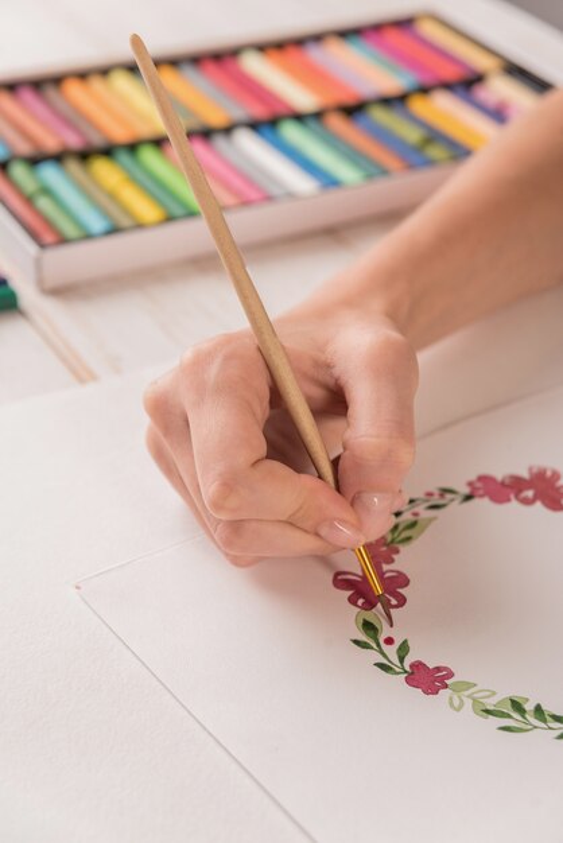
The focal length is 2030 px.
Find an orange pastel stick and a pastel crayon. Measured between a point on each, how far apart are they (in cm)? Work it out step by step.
Orange pastel stick: at (362, 142), depth ≈ 85.7 cm
Pastel crayon: at (321, 151), depth ≈ 84.1 cm
Gap across the image ≈ 1.9 cm
Depth gap = 85.7 − 84.1 = 1.6 cm
Straight-line distance = √(gap across the image² + depth gap²) = √(1.9² + 1.6²) = 2.5 cm
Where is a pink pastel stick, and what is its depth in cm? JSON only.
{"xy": [225, 171], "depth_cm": 82.7}
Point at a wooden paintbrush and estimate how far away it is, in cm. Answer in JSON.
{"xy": [248, 298], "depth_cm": 61.0}
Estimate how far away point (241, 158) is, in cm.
83.9
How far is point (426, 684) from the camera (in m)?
0.610
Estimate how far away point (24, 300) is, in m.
0.769
